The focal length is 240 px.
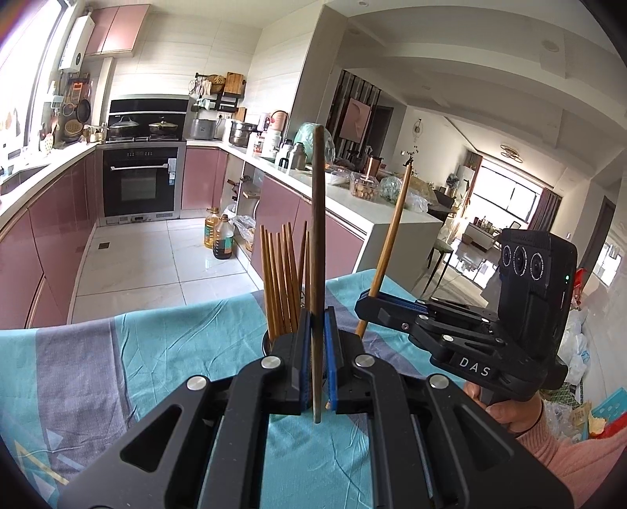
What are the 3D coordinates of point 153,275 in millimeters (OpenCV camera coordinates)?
(-1090, 144, 1352)

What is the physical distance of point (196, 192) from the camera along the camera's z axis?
6.826ft

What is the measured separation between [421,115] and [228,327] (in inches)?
204.31

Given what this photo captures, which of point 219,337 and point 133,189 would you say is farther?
point 133,189

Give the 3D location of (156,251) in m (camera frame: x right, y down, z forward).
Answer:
(-1.227, -0.022, 1.580)

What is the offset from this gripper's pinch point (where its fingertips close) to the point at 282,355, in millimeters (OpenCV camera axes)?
(-12, 3, -47)

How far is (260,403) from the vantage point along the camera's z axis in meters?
0.057

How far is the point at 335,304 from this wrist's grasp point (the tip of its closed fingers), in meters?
0.347

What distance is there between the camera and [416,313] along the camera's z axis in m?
0.149

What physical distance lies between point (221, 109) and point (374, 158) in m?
1.988

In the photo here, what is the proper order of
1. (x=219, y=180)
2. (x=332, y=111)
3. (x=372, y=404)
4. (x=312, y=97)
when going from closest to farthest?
(x=372, y=404), (x=312, y=97), (x=219, y=180), (x=332, y=111)

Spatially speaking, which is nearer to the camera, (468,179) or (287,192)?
(287,192)

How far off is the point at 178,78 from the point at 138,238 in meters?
1.702

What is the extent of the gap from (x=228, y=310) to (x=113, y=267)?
5.102 ft

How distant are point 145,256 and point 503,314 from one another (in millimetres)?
1942

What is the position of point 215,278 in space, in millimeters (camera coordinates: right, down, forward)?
(-674, 166, 1531)

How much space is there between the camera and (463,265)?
3508 millimetres

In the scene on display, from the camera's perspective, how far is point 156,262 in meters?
1.463

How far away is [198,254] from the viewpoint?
67.20 inches

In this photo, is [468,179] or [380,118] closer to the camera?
[380,118]

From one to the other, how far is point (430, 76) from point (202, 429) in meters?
3.699

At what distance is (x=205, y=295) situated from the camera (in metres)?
1.367

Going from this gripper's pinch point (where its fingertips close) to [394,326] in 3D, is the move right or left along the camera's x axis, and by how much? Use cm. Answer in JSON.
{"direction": "right", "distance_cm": 5.4}

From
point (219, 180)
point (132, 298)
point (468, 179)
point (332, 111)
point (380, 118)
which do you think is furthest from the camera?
point (468, 179)

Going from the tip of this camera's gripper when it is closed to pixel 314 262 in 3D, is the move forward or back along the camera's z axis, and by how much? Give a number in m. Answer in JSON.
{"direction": "back", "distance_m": 0.019}

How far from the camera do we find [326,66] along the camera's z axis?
1.478m

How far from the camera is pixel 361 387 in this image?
6.8cm
